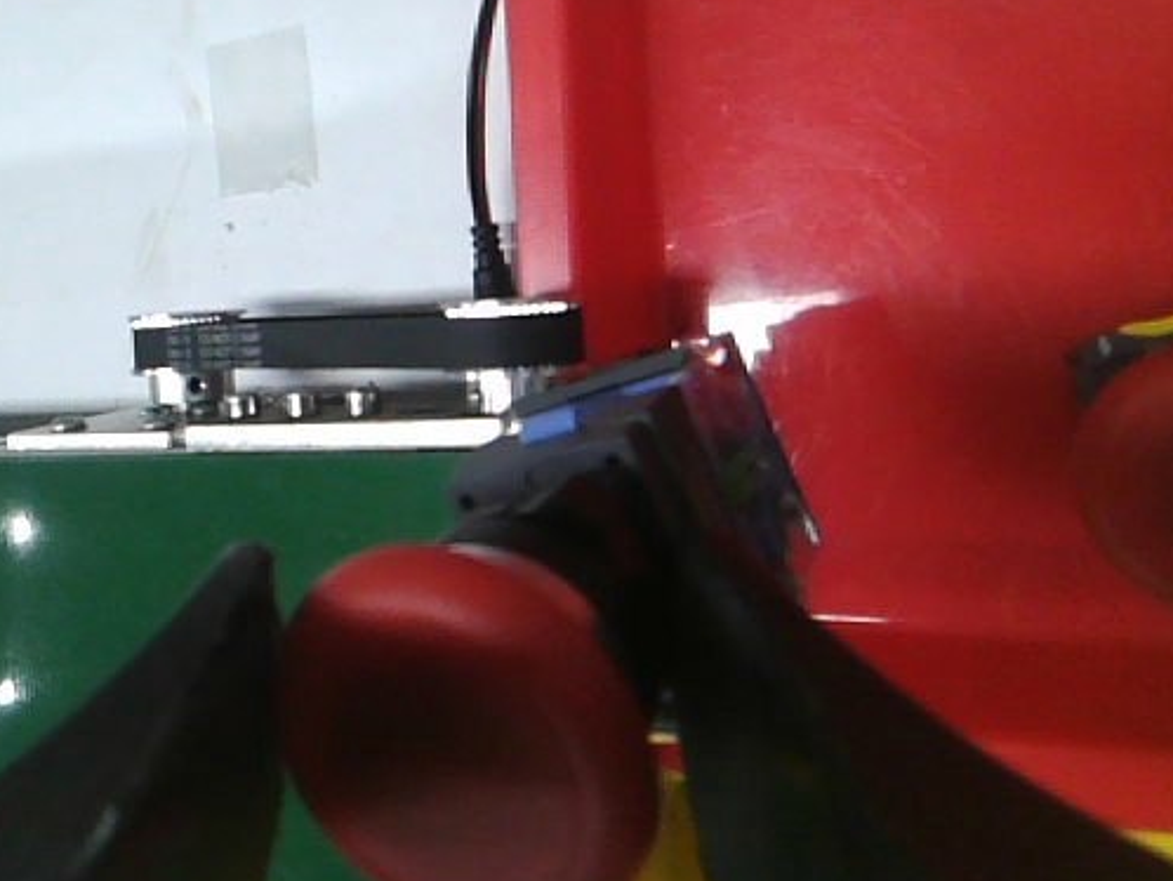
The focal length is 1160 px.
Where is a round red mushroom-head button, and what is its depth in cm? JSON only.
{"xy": [465, 726], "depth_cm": 9.2}
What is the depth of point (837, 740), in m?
0.075
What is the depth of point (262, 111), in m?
0.306
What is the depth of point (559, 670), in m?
0.089
